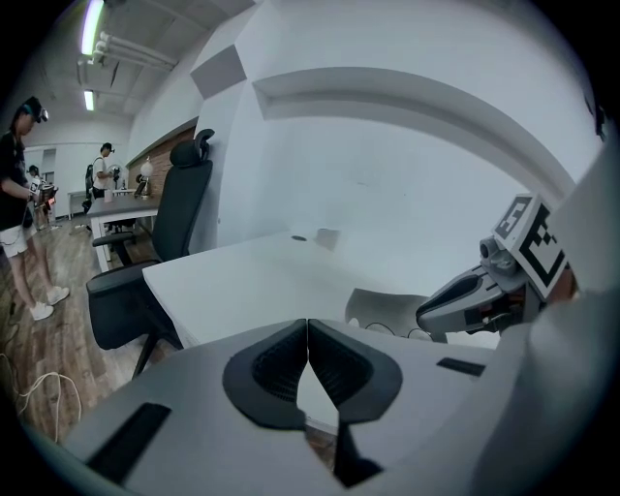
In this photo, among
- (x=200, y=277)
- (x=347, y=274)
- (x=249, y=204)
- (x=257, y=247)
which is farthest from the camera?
(x=249, y=204)

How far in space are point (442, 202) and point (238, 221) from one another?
96.5cm

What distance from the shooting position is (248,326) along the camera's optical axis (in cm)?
16.6

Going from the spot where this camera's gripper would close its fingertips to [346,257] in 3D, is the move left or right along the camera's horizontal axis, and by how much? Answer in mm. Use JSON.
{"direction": "right", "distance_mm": 126}

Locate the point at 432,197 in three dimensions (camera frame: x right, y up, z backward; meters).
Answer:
(0.479, 0.203, -0.451)

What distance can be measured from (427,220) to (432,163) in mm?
228

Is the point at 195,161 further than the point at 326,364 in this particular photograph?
Yes

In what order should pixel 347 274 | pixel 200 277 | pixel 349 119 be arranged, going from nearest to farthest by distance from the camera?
pixel 200 277 < pixel 347 274 < pixel 349 119

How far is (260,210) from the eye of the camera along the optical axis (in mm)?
767

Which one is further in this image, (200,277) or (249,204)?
(249,204)

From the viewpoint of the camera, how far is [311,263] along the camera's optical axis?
407 millimetres

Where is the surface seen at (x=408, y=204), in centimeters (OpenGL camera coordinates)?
(38.9, 17.4, -49.8)

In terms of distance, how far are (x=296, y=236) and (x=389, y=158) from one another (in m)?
0.508

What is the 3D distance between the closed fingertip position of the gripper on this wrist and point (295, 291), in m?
0.162

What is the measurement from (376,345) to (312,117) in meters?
0.809

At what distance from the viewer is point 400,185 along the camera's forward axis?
1.612ft

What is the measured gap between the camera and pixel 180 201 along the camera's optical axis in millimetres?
501

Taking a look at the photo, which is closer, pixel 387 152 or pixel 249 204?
pixel 387 152

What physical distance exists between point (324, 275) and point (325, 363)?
0.270 meters

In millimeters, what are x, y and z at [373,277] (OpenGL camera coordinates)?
(190, -85, -409)

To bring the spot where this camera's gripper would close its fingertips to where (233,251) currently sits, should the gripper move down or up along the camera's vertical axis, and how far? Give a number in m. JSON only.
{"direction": "up", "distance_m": 0.047}

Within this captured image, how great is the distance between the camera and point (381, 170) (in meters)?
0.504

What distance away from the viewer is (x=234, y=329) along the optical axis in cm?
15.6

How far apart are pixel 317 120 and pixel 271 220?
537 millimetres

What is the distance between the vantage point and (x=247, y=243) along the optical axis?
448 millimetres

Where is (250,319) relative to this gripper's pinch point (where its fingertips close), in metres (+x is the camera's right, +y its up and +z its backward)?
(-0.088, -0.042, -0.069)

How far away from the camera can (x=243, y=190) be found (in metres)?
0.713
